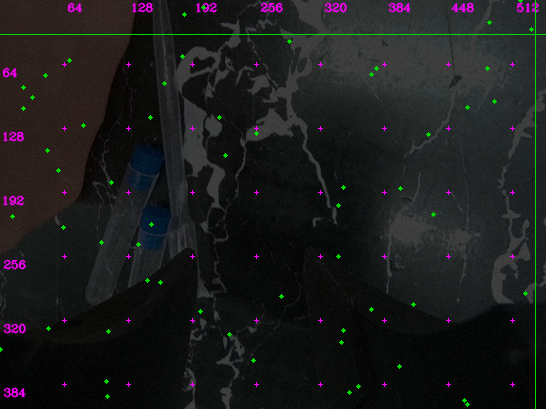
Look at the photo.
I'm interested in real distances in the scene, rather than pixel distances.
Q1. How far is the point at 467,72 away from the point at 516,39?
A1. Approx. 1.7 centimetres.

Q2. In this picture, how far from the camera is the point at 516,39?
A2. Approx. 12.8 centimetres.

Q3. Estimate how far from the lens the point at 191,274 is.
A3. Approx. 13.5 centimetres.

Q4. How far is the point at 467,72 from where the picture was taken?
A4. Approx. 13.3 centimetres.

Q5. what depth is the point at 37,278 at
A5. Approx. 18.9 centimetres.

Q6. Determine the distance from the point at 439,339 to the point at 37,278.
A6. Approx. 20.6 centimetres.

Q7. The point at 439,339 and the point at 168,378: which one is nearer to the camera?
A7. The point at 439,339.

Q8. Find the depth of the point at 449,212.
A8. Approx. 14.6 centimetres.

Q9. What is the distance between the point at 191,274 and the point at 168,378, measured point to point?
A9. Approx. 4.3 centimetres.

